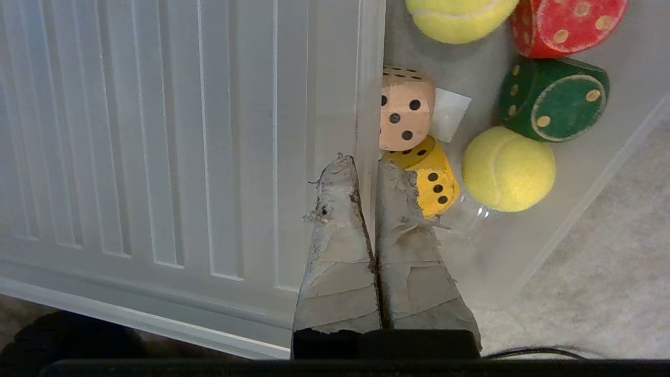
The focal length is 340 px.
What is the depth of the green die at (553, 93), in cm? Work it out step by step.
Real span ≈ 5.4 cm
Opposite edges: (540, 141), (564, 58)
Apparent span = sqrt((564 - 540)^2 + (141 - 58)^2) = 86 px
Depth = focal length * real span / apparent span = 340 * 5.4 / 86 = 21.3 cm
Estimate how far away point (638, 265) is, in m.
0.36
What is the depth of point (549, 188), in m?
0.24
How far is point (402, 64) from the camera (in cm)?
26.3
